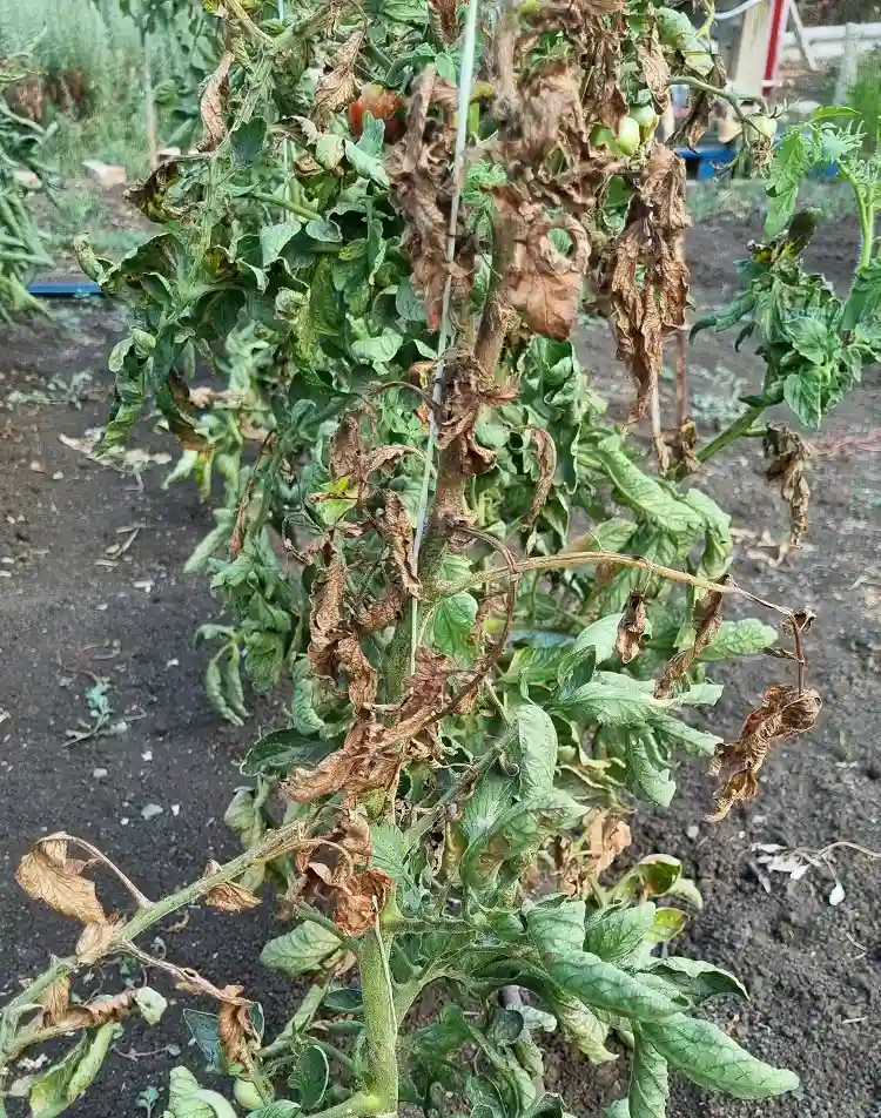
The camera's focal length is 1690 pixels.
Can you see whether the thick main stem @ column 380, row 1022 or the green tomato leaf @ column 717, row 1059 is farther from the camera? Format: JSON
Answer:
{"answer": "thick main stem"}
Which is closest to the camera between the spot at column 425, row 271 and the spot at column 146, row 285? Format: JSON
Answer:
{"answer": "spot at column 425, row 271"}
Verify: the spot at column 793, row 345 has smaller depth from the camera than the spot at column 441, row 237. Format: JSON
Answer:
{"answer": false}
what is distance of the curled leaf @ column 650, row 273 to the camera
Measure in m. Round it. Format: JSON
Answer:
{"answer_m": 0.98}
